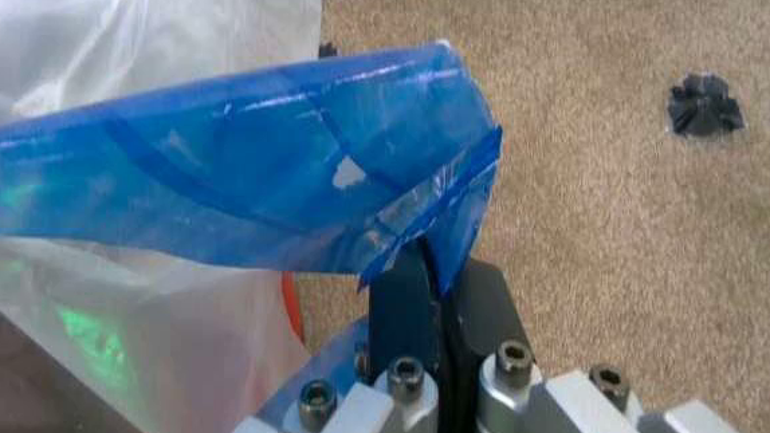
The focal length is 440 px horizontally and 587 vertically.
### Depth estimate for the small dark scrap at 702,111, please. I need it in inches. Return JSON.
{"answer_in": 14.7}

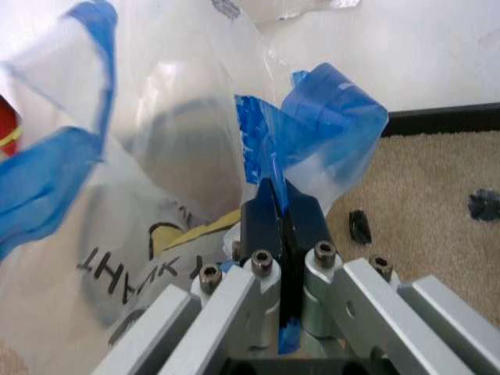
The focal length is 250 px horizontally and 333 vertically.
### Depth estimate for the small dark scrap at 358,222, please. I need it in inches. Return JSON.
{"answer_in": 18.9}

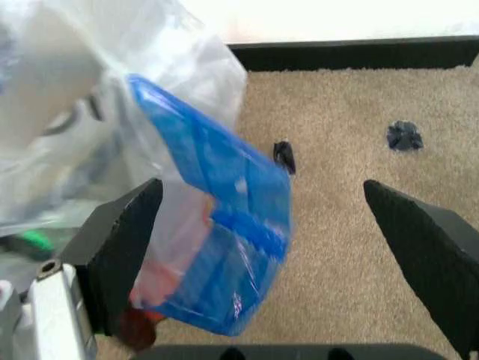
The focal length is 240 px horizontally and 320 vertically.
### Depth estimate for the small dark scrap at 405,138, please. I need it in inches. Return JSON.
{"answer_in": 16.9}

